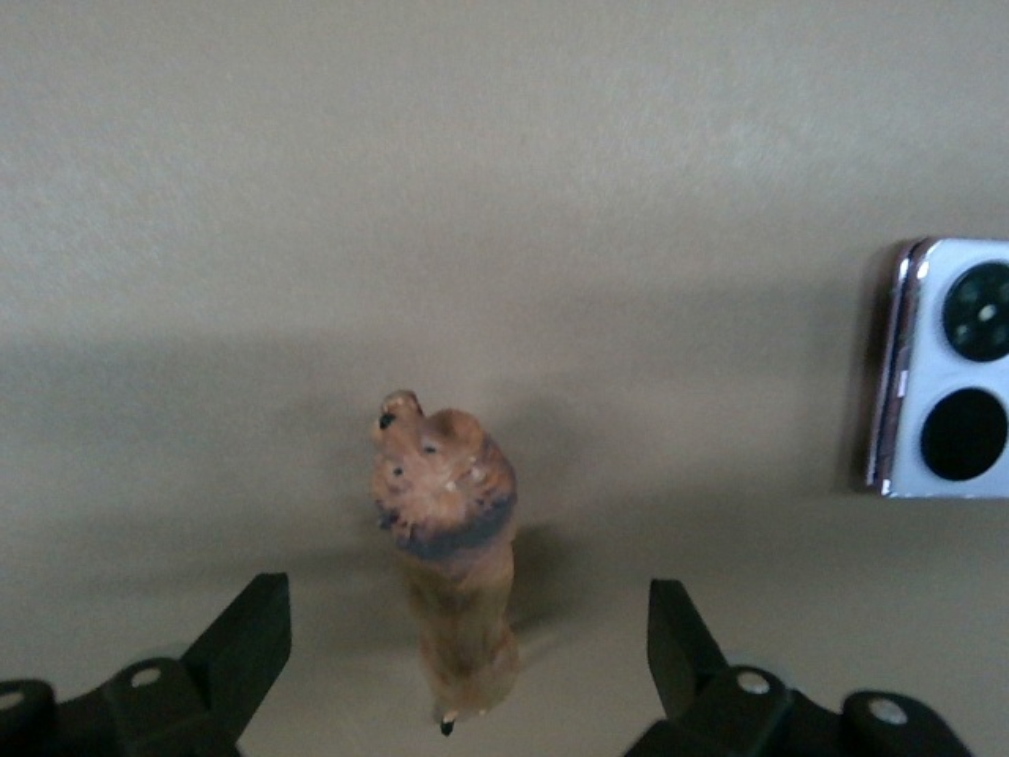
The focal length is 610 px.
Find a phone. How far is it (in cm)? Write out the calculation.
Position in the image: (940, 421)
Edges: (938, 238), (938, 495)
Size in the image = 495 - 238 = 257 px
Actual size ~ 8.2 cm
Depth = focal length * actual size / size in the image = 610 * 8.2 / 257 = 19.5 cm
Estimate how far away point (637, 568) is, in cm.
21.1
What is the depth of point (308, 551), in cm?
19.8
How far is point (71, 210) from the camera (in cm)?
17.3
